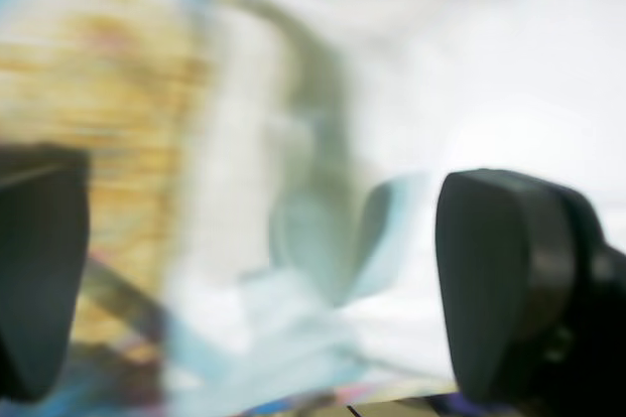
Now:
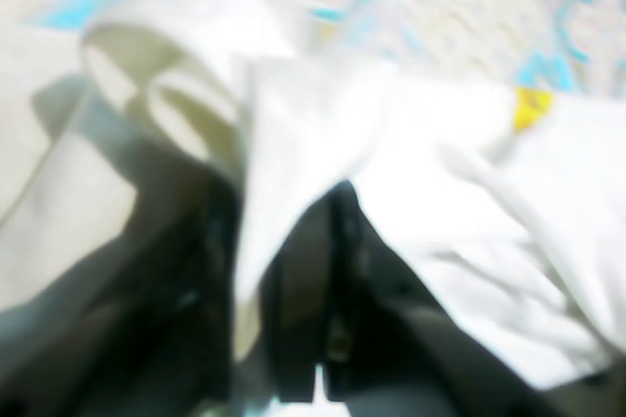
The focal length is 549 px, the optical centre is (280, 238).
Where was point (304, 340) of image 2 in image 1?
moved
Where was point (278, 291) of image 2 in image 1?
moved
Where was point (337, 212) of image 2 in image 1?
on the gripper
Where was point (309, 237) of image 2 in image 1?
moved
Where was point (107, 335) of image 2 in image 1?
on the gripper
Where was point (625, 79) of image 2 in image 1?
out of view
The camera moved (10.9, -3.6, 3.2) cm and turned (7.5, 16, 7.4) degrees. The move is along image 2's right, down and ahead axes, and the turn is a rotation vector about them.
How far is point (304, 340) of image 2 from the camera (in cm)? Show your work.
Match in image 1: it moved, so can't triangulate
Depth ~ 10.1 cm
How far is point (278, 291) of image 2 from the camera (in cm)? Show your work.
Match in image 1: it moved, so can't triangulate
Depth ~ 10.0 cm
